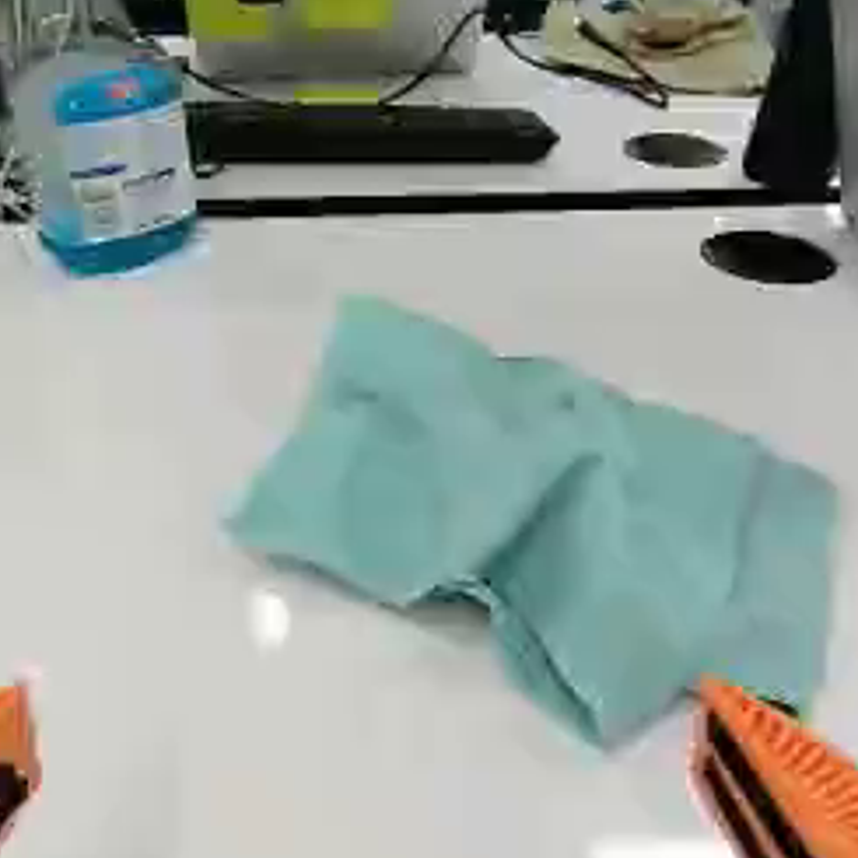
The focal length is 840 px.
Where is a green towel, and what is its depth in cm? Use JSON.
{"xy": [646, 558], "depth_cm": 29.7}
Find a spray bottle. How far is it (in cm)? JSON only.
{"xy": [99, 131], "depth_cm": 51.2}
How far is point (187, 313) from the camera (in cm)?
52.1
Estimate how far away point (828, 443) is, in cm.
41.2
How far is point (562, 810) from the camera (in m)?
0.261
